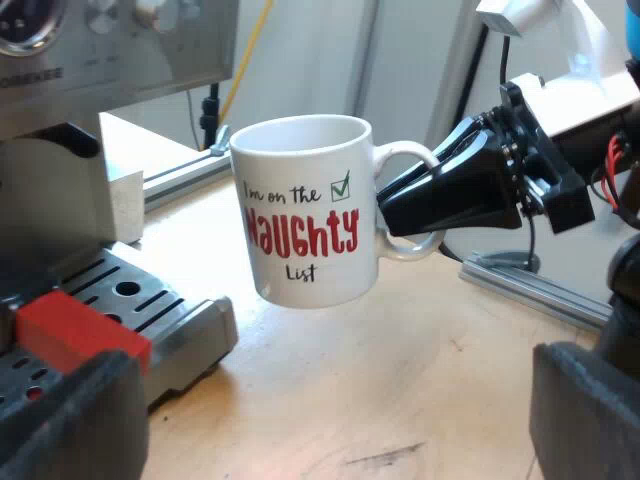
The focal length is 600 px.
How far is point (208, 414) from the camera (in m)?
0.445
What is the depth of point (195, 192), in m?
0.735
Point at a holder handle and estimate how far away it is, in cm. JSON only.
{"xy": [82, 335], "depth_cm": 21.2}
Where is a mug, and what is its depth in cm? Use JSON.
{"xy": [305, 215], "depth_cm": 32.3}
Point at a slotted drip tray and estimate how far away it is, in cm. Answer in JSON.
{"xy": [150, 300], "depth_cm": 45.5}
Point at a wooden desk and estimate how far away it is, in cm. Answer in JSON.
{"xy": [400, 400], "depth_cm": 49.1}
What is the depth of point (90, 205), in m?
0.477
